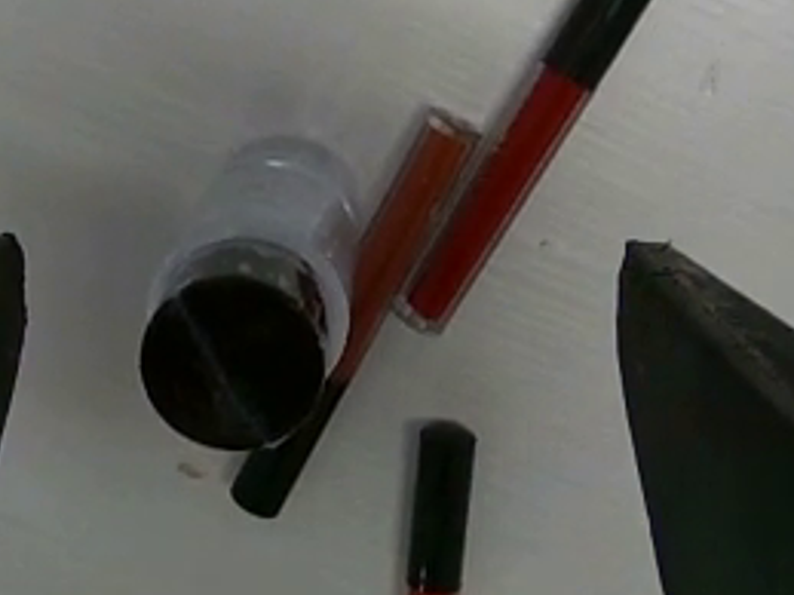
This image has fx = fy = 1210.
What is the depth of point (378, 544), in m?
0.295
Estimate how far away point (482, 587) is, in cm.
29.6
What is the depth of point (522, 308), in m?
0.281
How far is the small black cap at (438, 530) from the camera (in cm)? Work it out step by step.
Physical size ~ 4.1 cm
Opposite edges: (433, 590), (449, 422)
Size in pixels = sqrt((449 - 433)**2 + (590 - 422)**2) = 169 px
Distance from the camera = focal length * physical size / size in pixels = 1210 * 4.1 / 169 = 29.4 cm
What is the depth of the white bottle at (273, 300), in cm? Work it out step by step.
Physical size ~ 3.3 cm
Opposite edges: (171, 249), (344, 336)
Size in pixels = sqrt((344 - 171)**2 + (336 - 249)**2) = 194 px
Distance from the camera = focal length * physical size / size in pixels = 1210 * 3.3 / 194 = 20.6 cm
